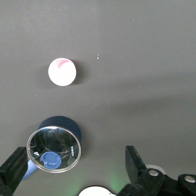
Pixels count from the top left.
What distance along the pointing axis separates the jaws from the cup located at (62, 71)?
approximately 12.3in

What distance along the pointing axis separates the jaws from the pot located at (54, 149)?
approximately 13.2in

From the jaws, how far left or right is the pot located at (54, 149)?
3.6in to the left

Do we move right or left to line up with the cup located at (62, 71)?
left

